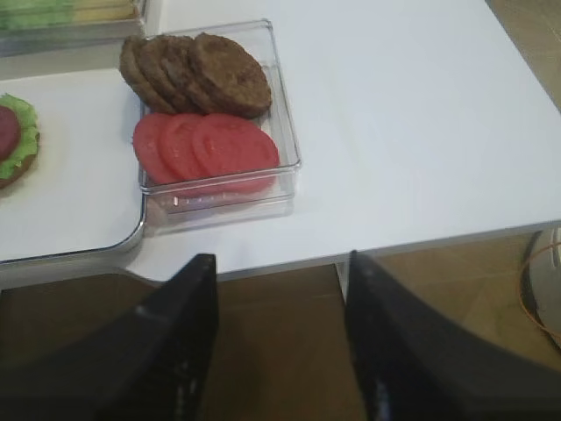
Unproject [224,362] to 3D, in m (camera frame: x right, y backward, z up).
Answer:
(-0.151, -1.114, -0.428)

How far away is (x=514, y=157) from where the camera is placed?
404mm

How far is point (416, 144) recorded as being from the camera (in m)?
0.416

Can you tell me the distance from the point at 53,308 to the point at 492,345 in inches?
52.86

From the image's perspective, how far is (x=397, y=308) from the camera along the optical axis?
86 millimetres

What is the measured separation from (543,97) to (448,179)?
0.151 meters

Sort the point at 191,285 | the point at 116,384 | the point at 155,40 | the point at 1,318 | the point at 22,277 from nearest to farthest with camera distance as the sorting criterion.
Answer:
1. the point at 116,384
2. the point at 191,285
3. the point at 22,277
4. the point at 155,40
5. the point at 1,318

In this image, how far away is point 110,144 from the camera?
42.7 centimetres

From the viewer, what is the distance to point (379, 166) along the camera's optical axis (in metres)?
0.404

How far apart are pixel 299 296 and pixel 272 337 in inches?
5.17

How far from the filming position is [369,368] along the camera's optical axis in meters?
0.096

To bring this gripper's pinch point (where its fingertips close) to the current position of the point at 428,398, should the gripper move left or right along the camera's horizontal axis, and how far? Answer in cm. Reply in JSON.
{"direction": "right", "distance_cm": 2.0}

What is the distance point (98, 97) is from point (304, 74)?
0.224m

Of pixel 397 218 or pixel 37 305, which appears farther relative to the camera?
pixel 37 305

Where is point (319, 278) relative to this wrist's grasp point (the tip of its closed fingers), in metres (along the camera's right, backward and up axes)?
(0.104, -1.096, -0.206)

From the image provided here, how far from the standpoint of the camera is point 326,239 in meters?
0.365

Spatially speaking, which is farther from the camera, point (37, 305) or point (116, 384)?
point (37, 305)

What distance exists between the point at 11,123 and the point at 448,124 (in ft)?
1.381

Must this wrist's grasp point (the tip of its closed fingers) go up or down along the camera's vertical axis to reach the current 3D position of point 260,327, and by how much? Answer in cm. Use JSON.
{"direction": "down", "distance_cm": 32.6}

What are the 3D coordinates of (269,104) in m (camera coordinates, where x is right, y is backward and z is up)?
(-0.013, -0.428, 0.093)

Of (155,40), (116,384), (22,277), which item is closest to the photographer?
(116,384)

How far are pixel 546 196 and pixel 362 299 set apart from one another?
0.353 meters

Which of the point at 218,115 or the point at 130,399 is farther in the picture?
the point at 218,115

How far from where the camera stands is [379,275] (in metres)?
0.102

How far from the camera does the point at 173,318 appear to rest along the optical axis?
0.081 m

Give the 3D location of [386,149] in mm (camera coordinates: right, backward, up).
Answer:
(100, -414, 46)

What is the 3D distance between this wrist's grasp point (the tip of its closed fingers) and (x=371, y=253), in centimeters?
25.2
